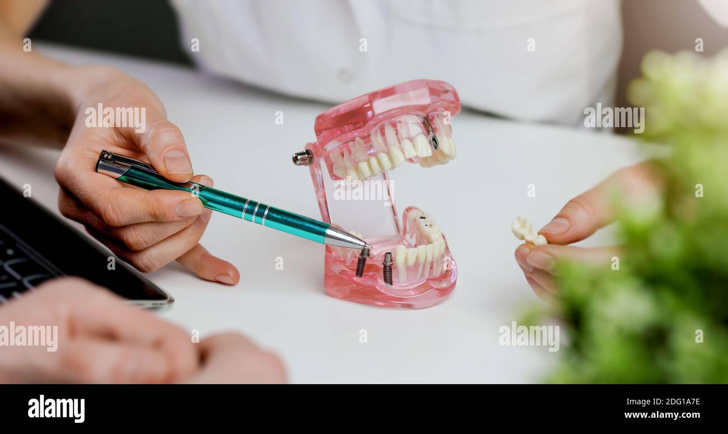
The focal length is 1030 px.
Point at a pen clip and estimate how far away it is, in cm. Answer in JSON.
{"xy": [126, 161], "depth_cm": 49.3}
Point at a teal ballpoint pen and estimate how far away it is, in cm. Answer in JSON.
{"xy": [229, 203], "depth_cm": 48.2}
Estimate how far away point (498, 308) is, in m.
0.483
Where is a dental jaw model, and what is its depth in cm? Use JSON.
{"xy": [365, 169], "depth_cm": 48.5}
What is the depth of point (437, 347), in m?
0.452
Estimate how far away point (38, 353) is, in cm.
34.7
